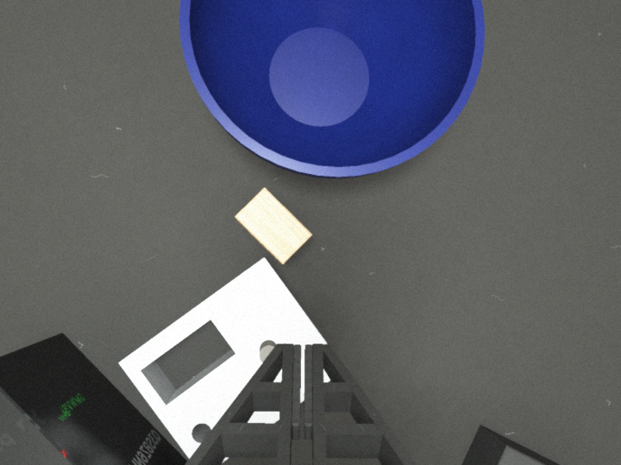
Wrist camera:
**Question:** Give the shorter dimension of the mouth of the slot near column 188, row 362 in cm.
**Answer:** 2 cm.

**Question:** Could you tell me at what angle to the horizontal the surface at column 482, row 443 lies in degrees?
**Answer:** 90°.

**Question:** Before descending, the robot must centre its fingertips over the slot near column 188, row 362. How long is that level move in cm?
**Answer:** 6 cm.

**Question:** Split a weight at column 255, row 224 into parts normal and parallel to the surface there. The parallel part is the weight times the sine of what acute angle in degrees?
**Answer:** 0°.

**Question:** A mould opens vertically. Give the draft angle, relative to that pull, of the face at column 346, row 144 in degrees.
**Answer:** 39°.

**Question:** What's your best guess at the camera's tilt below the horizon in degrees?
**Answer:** 84°.

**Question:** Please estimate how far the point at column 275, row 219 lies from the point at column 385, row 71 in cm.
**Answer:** 12 cm.

